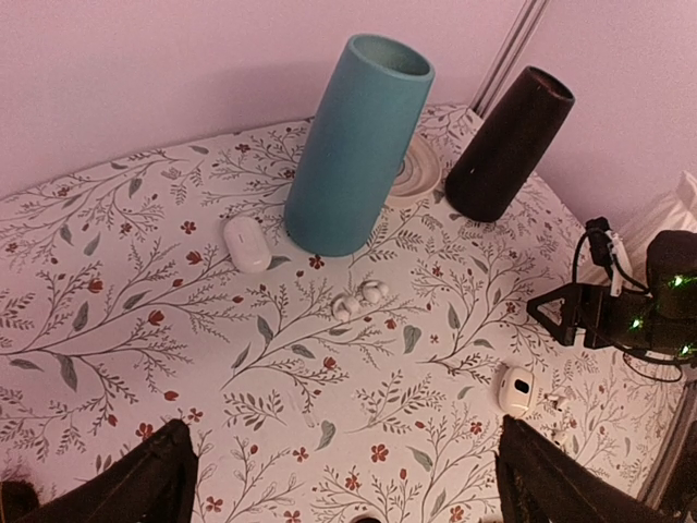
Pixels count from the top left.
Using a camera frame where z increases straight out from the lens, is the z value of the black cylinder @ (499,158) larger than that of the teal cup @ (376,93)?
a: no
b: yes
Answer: b
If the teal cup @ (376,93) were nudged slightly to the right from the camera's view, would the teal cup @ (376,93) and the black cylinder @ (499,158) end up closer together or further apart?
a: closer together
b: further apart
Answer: a
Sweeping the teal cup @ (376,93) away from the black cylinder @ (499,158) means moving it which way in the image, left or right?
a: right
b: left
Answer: b
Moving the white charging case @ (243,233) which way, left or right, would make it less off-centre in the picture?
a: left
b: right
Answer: b
